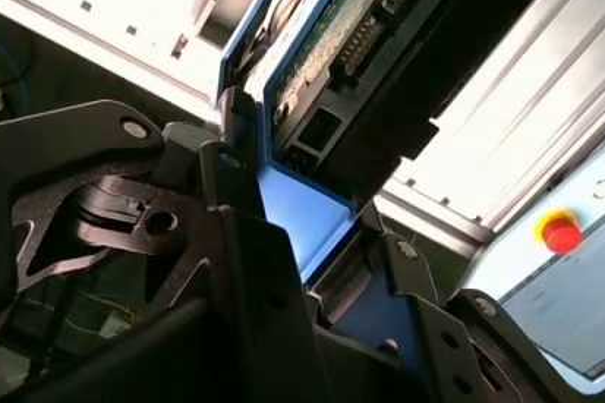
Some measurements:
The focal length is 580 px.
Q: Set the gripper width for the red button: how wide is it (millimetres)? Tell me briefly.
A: Something like 28 millimetres.
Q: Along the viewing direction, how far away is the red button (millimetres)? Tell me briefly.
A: Somewhere near 488 millimetres.
